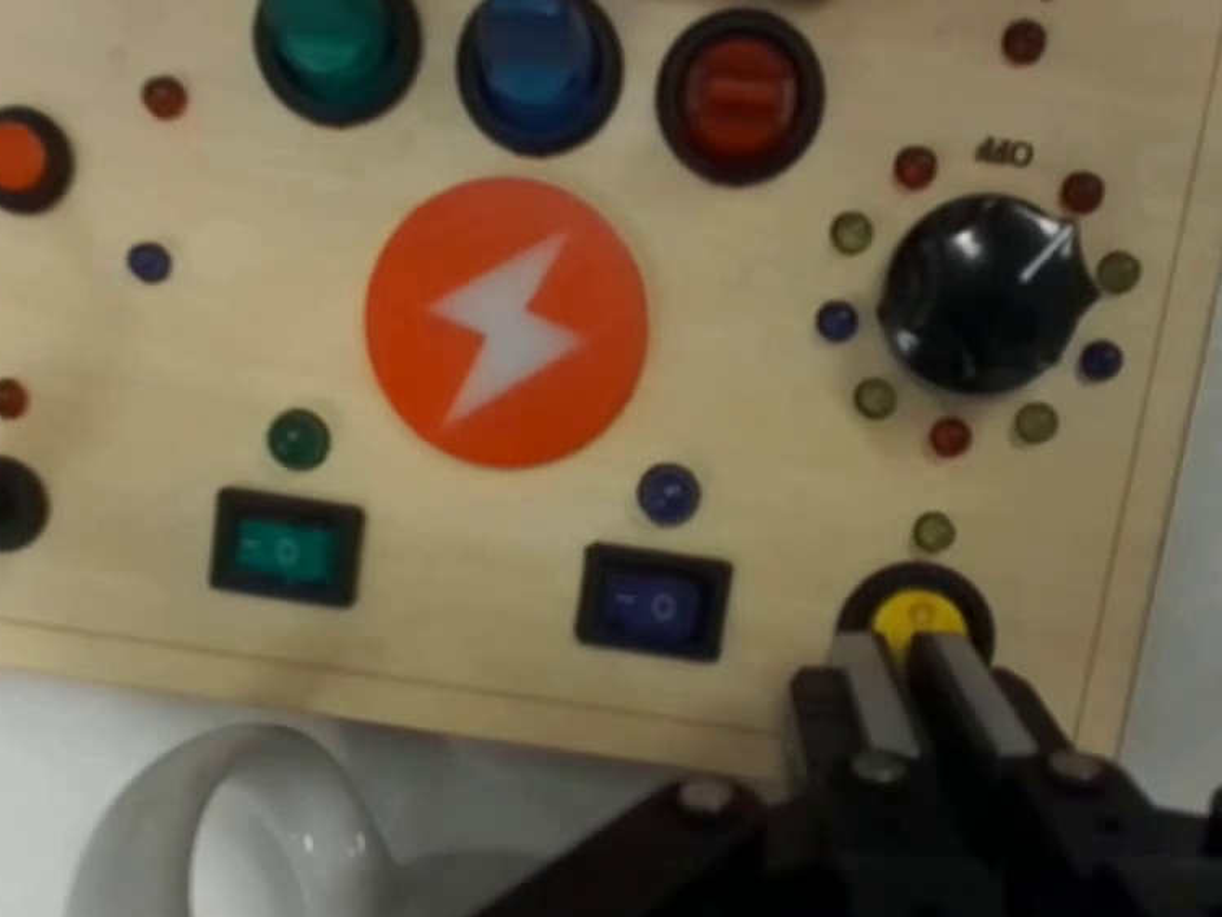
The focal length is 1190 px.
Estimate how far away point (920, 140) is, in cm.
16.2
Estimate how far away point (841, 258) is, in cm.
16.4
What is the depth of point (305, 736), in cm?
20.3
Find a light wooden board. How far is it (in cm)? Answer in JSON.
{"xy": [468, 650], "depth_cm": 17.4}
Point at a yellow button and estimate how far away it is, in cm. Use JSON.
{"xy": [919, 611], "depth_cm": 17.0}
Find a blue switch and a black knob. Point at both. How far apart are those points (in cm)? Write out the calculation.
Blue switch: at (654, 604), depth ~ 17.1 cm
Black knob: at (984, 294), depth ~ 15.4 cm
Difference across the image ~ 5.9 cm
Depth difference = 17.1 - 15.4 = 1.7 cm
Straight-line distance = sqrt(difference across the image**2 + depth difference**2) = sqrt(5.9**2 + 1.7**2) = 6.1 cm
